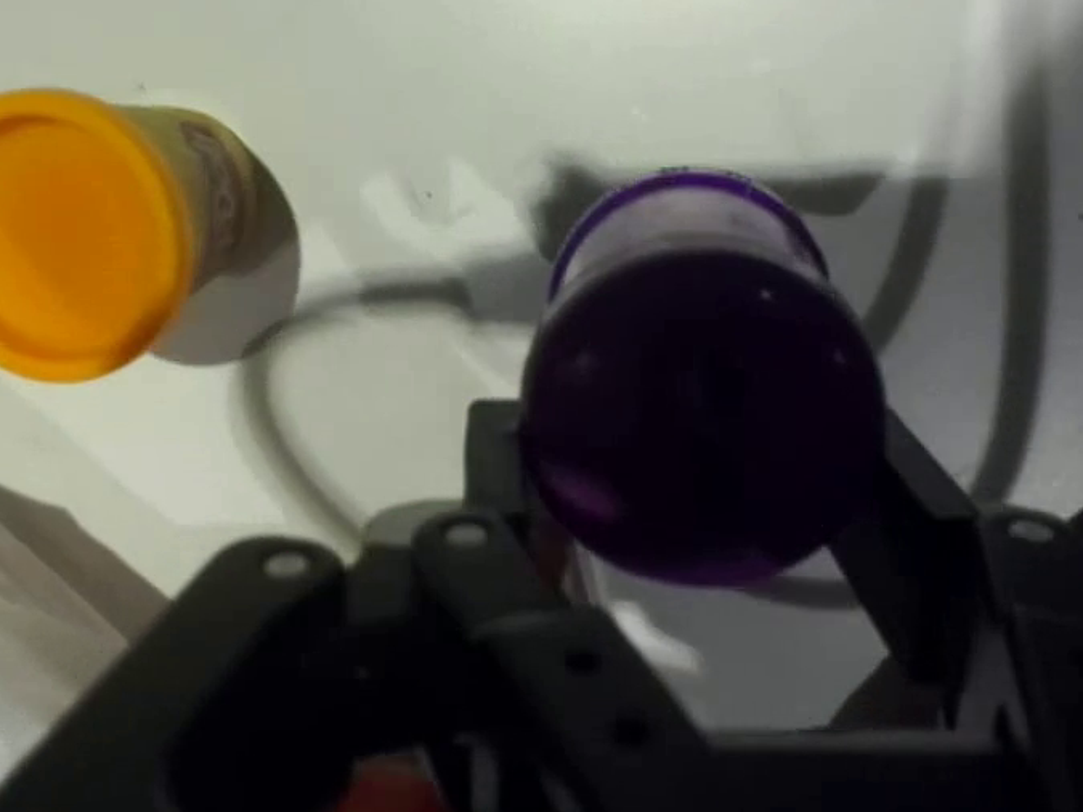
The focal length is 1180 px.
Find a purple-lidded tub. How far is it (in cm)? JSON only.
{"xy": [700, 392], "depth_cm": 14.3}
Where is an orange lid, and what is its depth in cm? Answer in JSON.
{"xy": [45, 215], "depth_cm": 20.5}
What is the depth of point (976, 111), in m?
0.22
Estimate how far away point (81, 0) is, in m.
0.25
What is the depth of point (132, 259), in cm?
20.3
